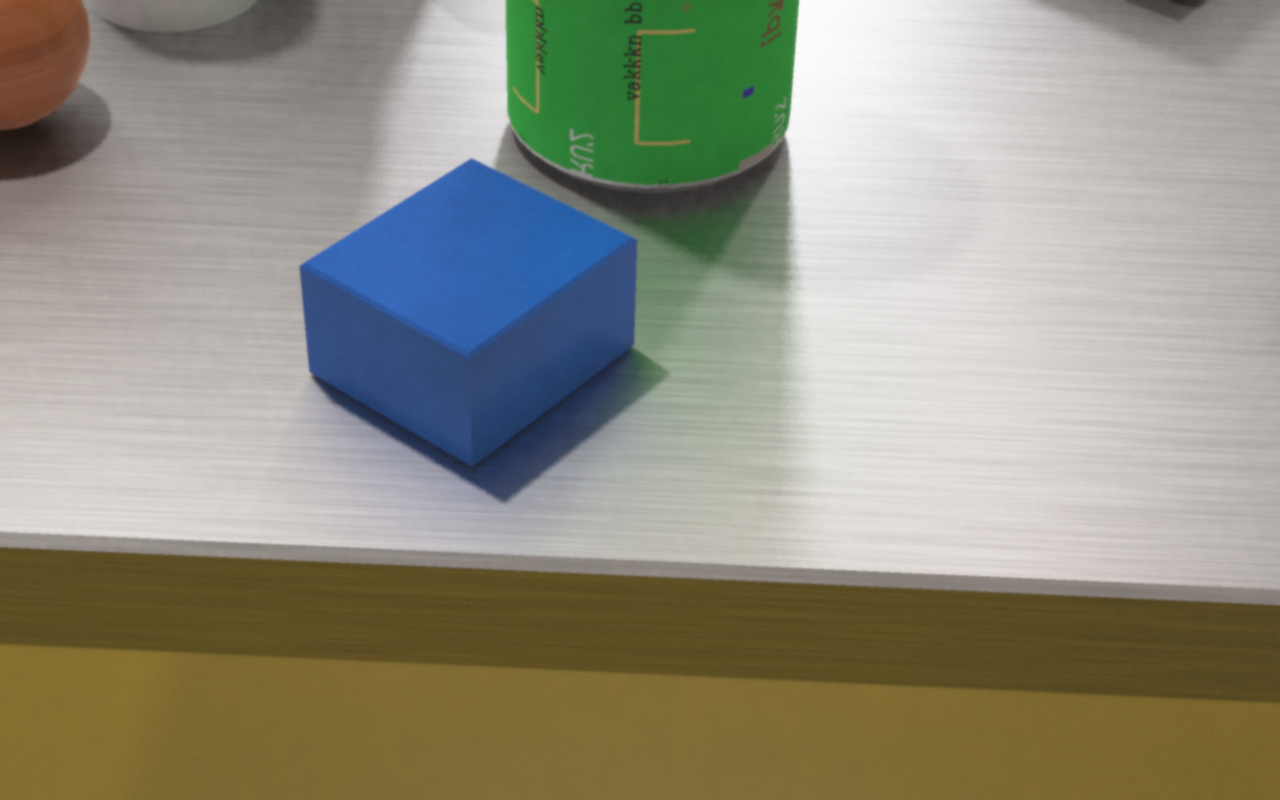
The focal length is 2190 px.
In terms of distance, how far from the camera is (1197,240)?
0.483 m

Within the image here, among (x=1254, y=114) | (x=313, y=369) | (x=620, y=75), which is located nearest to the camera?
(x=313, y=369)

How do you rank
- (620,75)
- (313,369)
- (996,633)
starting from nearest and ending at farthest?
(996,633) → (313,369) → (620,75)

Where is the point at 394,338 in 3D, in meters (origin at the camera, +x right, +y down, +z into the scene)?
(-0.046, -0.012, 0.414)

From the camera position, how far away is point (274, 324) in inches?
17.79

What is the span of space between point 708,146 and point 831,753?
1.026m

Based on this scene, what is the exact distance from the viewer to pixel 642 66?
0.466 meters

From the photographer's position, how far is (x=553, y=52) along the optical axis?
47.3 cm

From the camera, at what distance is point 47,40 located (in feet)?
1.582

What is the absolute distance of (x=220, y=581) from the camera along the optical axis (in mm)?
406

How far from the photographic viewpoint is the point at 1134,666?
1.348 ft

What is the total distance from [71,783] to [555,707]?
0.320 m

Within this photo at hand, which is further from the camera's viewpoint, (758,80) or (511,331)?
(758,80)

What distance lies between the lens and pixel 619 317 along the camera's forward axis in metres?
0.439

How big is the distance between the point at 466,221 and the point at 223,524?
3.05 inches

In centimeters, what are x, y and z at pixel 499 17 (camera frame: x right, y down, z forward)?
(-3.5, -9.6, 54.9)

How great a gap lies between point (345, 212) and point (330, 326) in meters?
0.063

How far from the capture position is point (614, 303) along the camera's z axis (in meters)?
0.435

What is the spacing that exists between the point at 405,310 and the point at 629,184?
9.1cm

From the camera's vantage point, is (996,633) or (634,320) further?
(634,320)

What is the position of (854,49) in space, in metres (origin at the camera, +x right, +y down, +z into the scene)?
(0.053, -0.087, 0.542)

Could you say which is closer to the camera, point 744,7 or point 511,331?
point 511,331

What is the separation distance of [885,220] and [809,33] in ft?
0.266
